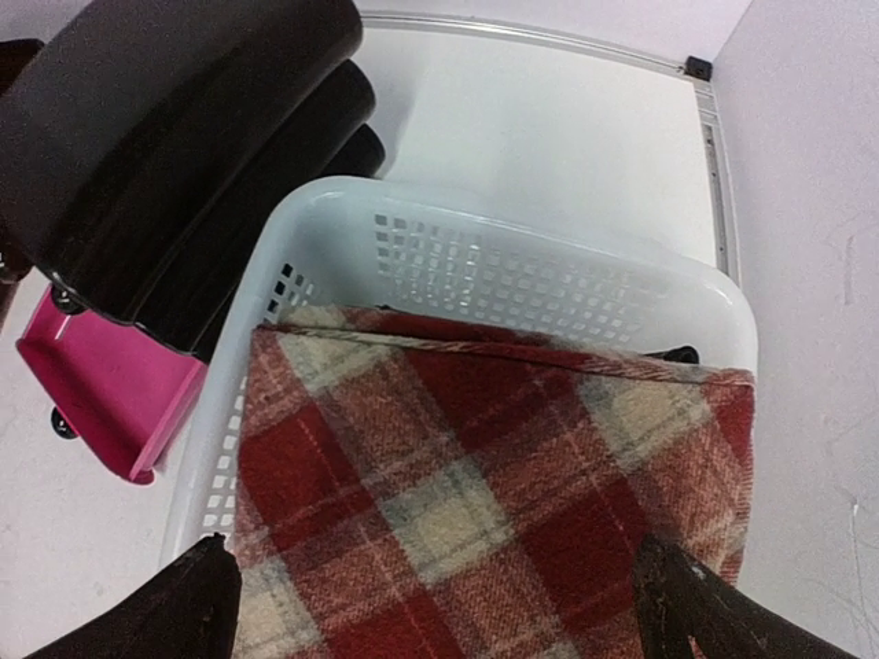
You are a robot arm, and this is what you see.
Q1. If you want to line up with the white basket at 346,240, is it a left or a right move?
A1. Left for the white basket at 346,240.

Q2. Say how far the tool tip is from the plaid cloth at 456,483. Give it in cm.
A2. Looks like 8.5 centimetres.

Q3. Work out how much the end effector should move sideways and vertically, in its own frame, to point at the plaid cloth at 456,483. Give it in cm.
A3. It's 1.0 centimetres right and 4.5 centimetres down in the gripper's frame.

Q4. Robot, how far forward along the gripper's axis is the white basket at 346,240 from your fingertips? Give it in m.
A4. 0.190 metres in the pointing direction.

